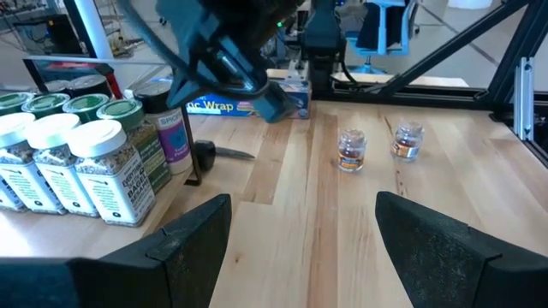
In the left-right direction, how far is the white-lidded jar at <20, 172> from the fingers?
Just about 27.0 cm to the left.
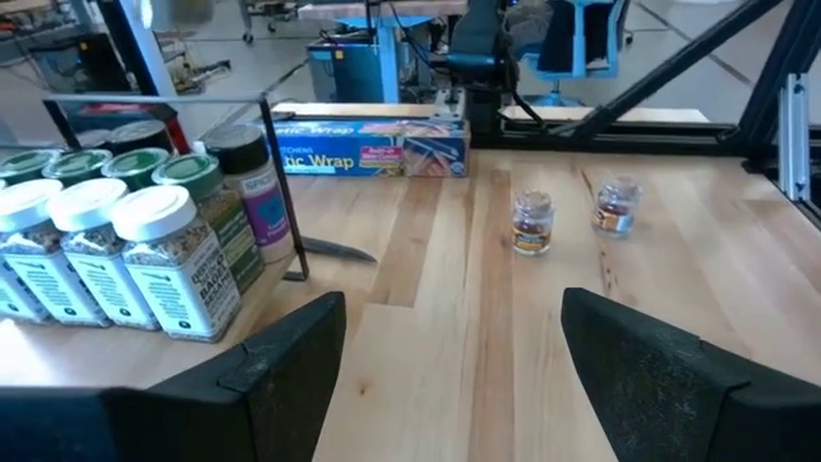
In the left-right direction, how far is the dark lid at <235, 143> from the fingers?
Just about 14.1 cm to the left.
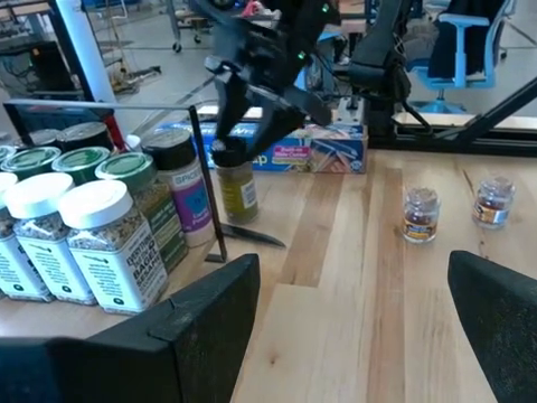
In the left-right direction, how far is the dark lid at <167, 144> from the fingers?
Just about 13.9 cm to the left.
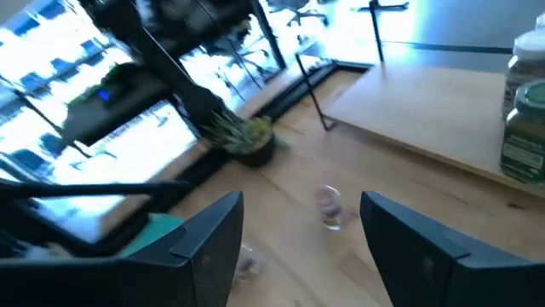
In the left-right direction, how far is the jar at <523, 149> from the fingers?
Just about 24.2 cm to the right.
